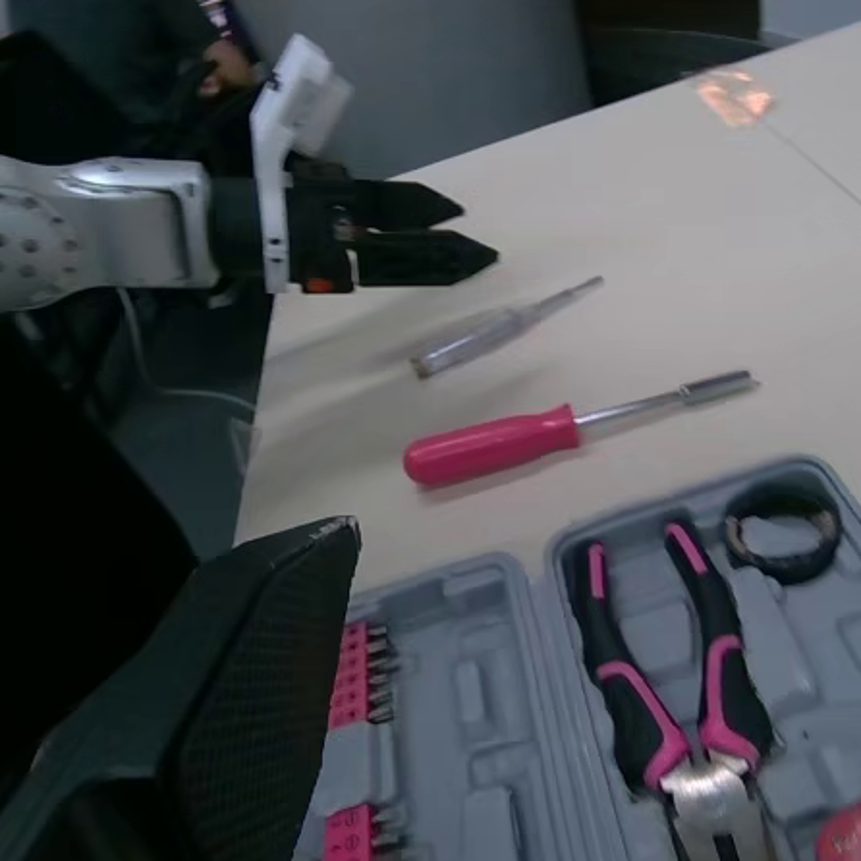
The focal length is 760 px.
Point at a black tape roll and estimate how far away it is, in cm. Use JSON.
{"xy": [775, 500], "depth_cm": 29.8}
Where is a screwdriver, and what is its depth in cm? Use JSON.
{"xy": [473, 452], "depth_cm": 36.4}
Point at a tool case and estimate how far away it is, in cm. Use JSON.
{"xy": [491, 771], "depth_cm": 25.0}
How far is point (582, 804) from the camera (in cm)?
23.1
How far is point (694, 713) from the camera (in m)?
0.250
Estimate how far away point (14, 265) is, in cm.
33.9
